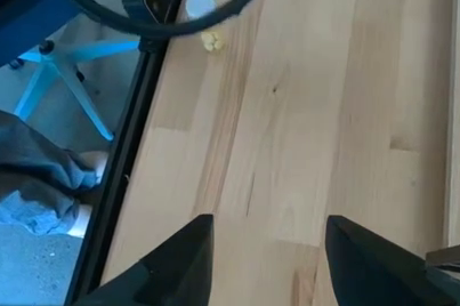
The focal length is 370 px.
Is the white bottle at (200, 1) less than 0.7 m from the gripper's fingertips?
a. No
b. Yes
b. Yes

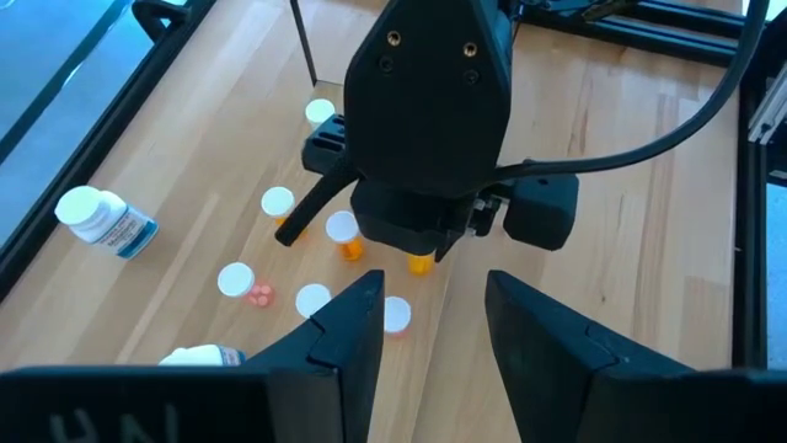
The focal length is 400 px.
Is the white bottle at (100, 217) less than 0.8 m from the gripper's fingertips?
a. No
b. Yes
b. Yes

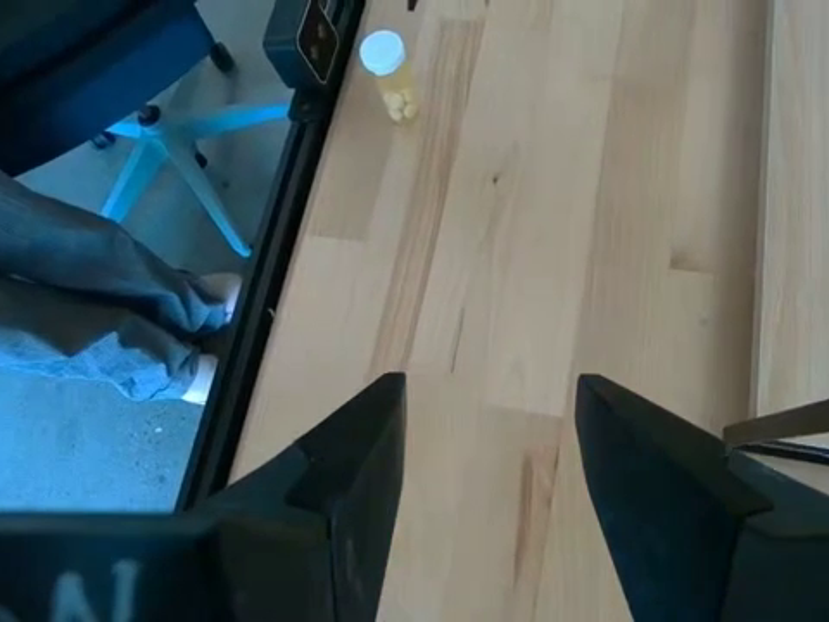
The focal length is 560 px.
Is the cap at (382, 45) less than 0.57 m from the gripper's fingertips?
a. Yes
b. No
a. Yes

